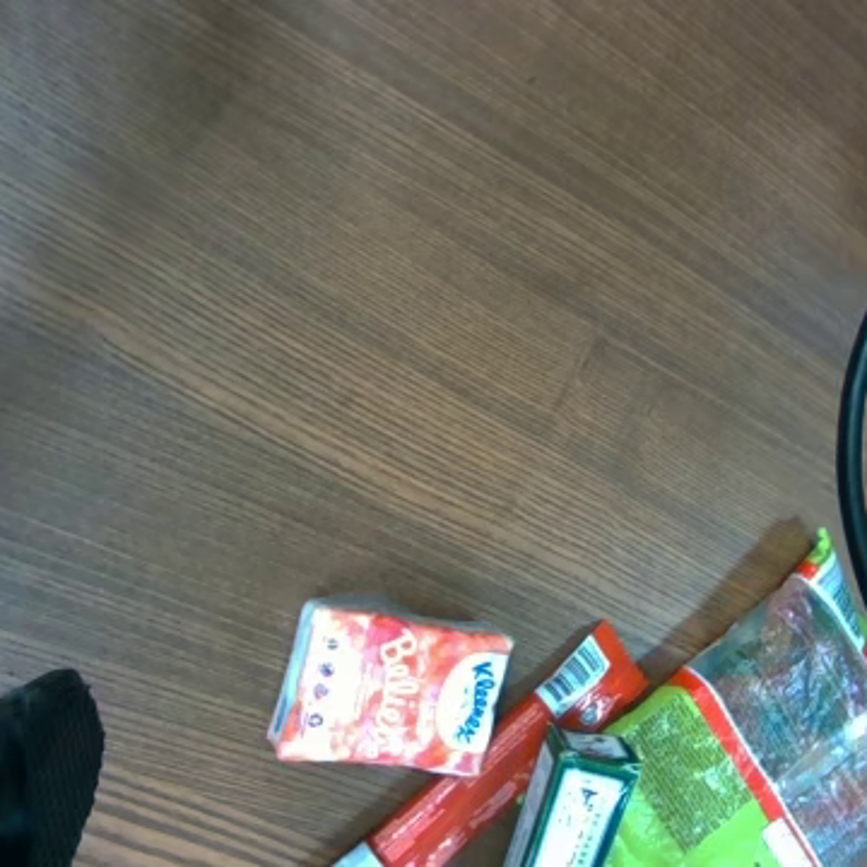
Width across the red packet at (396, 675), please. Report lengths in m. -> About 0.050 m.
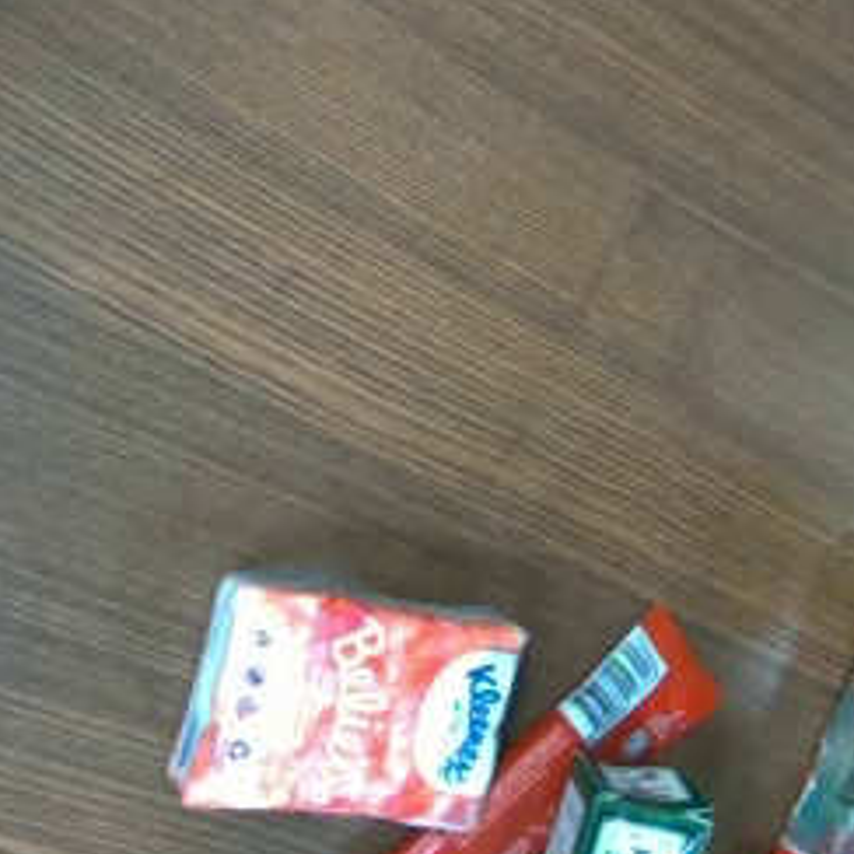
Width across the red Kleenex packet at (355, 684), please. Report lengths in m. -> About 0.050 m.
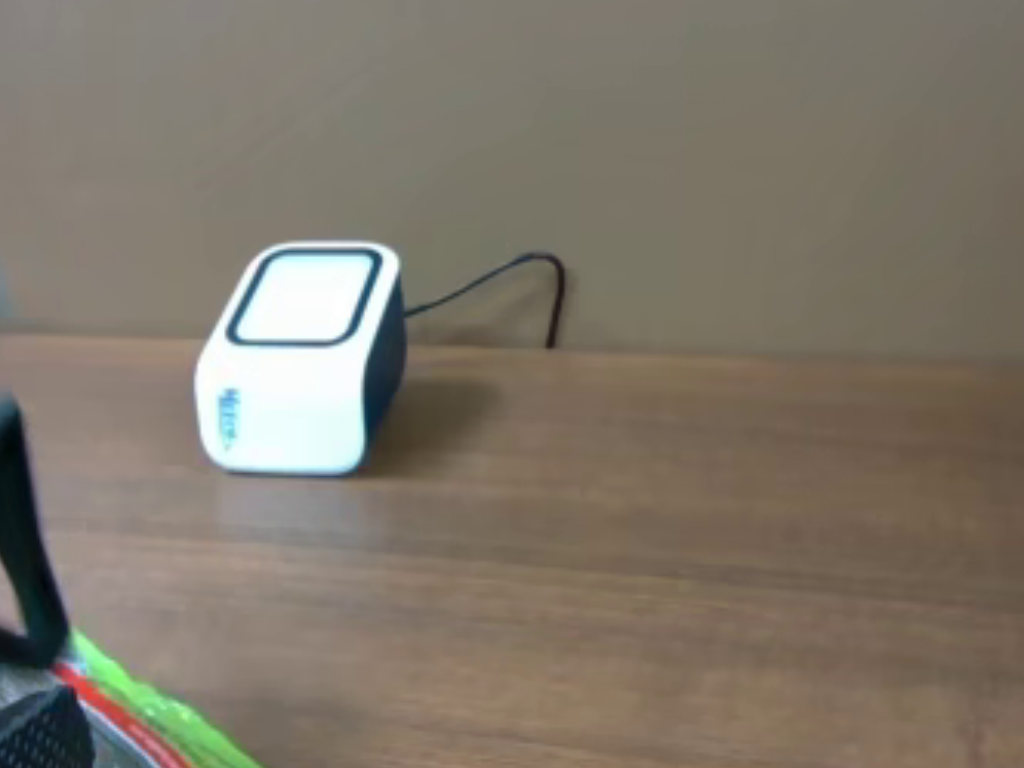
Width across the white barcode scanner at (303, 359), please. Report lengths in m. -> About 0.105 m.
